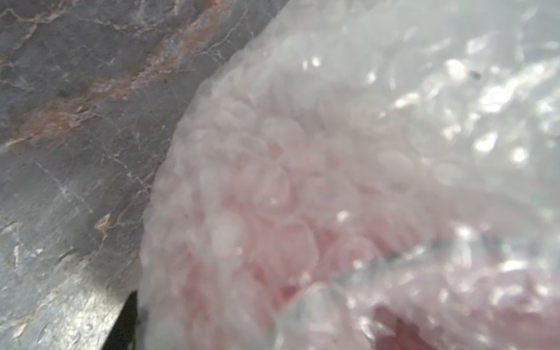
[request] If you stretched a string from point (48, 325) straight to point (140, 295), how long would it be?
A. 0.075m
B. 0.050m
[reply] A. 0.075m
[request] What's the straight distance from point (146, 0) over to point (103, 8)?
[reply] 0.015m
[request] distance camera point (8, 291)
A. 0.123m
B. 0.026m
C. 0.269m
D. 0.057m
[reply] A. 0.123m
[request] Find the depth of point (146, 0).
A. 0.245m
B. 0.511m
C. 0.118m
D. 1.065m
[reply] C. 0.118m
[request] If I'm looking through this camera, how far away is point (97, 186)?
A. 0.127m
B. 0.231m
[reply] A. 0.127m
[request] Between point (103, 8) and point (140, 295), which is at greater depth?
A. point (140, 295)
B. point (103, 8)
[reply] B. point (103, 8)
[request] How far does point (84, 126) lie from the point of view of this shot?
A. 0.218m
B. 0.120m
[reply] B. 0.120m
